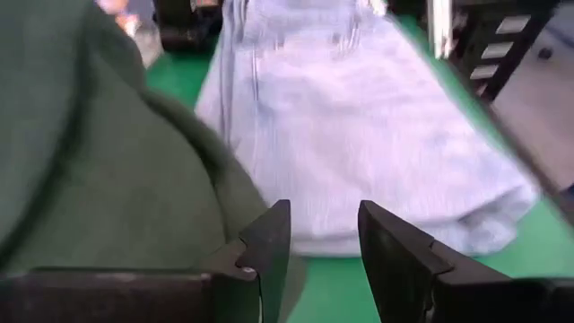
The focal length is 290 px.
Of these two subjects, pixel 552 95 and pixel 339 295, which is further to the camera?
pixel 552 95

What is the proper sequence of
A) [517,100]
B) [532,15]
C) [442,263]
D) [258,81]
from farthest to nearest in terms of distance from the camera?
[517,100], [532,15], [258,81], [442,263]

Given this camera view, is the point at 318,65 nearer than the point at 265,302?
No

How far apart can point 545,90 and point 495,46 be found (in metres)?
1.425

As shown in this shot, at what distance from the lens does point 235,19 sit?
34.5 cm

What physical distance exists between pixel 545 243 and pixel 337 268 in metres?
0.162

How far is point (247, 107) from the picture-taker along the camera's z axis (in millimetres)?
274

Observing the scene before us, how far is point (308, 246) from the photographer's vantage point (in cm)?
21.3

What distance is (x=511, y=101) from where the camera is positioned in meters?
1.446

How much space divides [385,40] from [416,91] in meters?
0.094

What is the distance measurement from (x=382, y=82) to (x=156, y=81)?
27.2 cm

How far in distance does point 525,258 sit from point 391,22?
0.943 feet

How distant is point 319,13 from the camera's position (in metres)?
0.361

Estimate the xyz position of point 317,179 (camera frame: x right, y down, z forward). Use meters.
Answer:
(0.021, 0.012, 0.226)

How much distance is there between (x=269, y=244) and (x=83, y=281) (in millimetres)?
41

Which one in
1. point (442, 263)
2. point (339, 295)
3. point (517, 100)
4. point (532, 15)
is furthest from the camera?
point (517, 100)

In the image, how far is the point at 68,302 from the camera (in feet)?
0.120

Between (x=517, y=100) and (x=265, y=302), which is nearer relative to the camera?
(x=265, y=302)

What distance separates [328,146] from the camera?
24.5cm

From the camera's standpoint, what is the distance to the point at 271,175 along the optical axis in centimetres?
22.4

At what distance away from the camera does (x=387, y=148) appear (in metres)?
0.237

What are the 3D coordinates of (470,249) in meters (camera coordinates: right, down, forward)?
(0.128, 0.060, 0.204)

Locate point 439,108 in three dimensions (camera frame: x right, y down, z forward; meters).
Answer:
(0.134, -0.050, 0.257)
